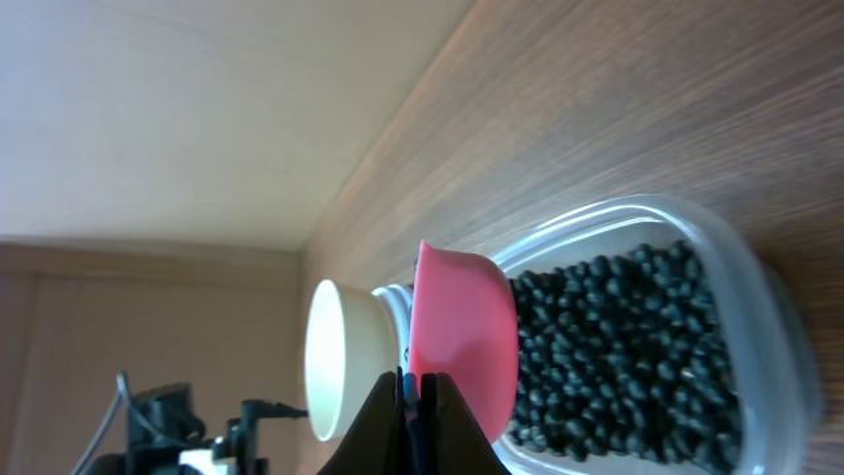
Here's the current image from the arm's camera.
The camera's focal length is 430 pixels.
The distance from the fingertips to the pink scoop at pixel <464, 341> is 1 in.
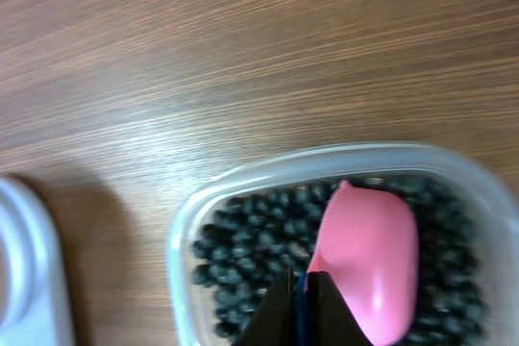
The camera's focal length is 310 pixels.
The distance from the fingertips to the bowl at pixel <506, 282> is 6 in.
